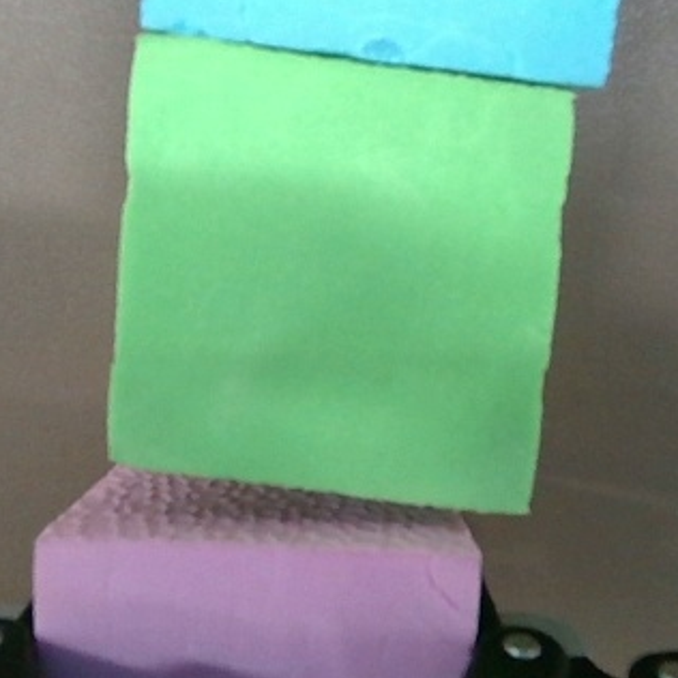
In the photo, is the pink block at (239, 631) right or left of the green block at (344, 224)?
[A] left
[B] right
[A] left
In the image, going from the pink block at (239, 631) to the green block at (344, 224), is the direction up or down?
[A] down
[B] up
[B] up
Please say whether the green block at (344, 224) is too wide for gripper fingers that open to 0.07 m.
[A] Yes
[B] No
[B] No
